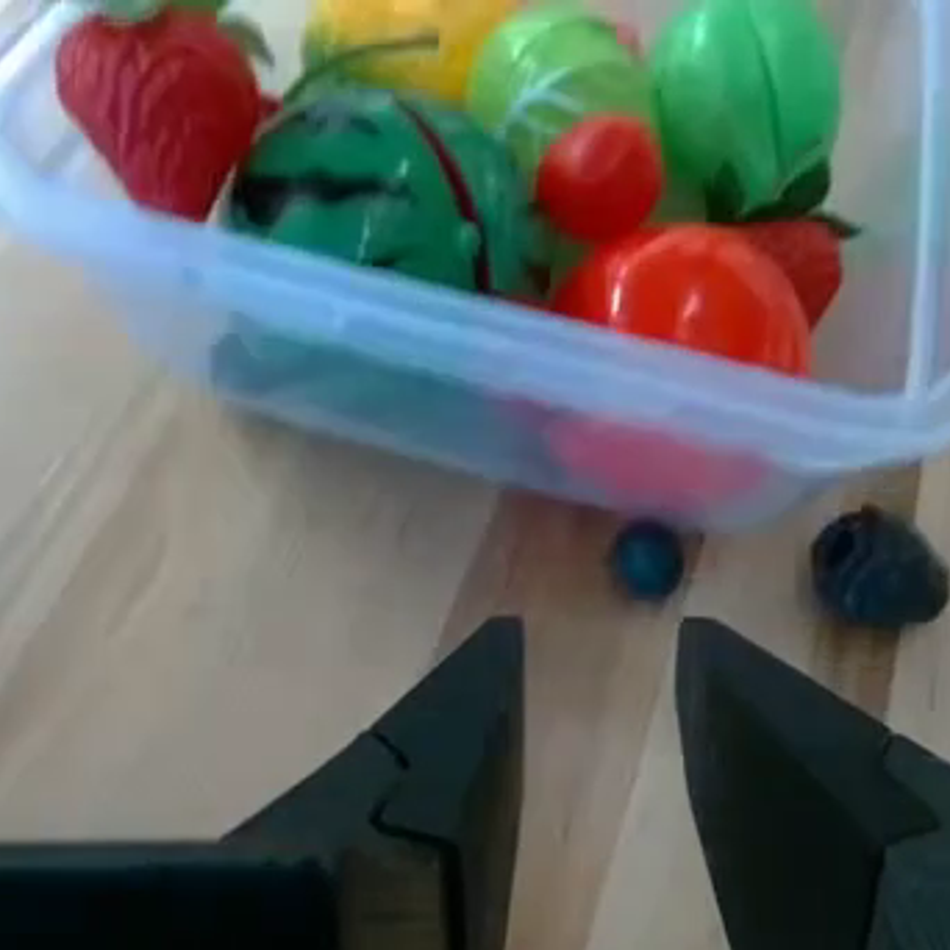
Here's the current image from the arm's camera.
With pixel x increasing to the right, is the strawberry near x=159, y=101's x-coordinate minus the image centre's x negative or positive?
negative
If a pointer moved straight across the picture from left to right, would it pass the red tomato near x=690, y=293 before the strawberry near x=159, y=101?
no
Could the gripper sweep through the whole right half of the photo and hit the red tomato near x=690, y=293?
yes
